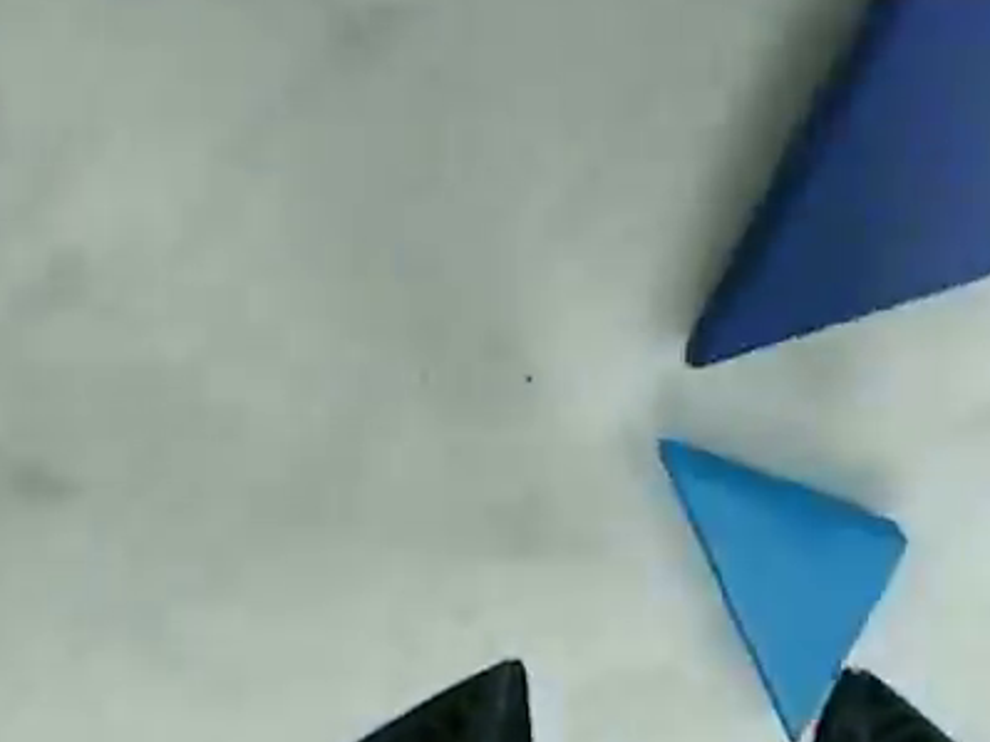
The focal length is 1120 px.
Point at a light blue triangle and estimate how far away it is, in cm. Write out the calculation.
Location: (787, 567)
Opposite edges: (722, 594), (890, 520)
Size in the image = √((890 − 722)² + (594 − 520)²) = 184 px
True size ≈ 2.5 cm
Distance = focal length × true size / size in the image = 1120 × 2.5 / 184 = 15.2 cm
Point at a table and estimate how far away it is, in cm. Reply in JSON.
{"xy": [145, 299], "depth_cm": 14.0}
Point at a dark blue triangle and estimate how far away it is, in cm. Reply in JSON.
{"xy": [924, 162], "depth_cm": 12.8}
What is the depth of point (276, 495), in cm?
15.1
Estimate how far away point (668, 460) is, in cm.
14.7
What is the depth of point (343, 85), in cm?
13.0
